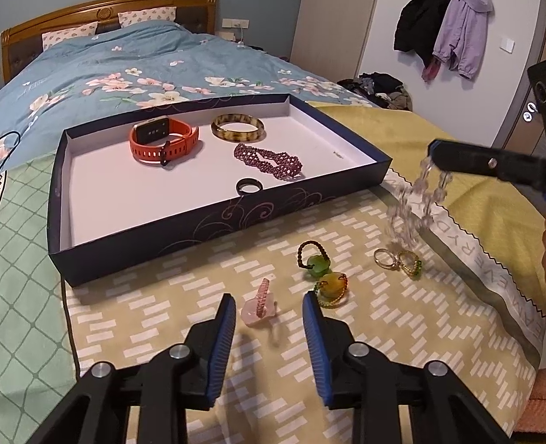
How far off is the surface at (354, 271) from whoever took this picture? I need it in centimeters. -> about 18.0 cm
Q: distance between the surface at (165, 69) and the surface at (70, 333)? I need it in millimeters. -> about 986 mm
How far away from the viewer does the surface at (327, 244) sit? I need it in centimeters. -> about 19.6 cm
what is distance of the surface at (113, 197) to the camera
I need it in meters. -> about 0.192 m
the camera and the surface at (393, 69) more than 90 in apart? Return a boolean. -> false
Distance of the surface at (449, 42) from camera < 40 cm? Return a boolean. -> false
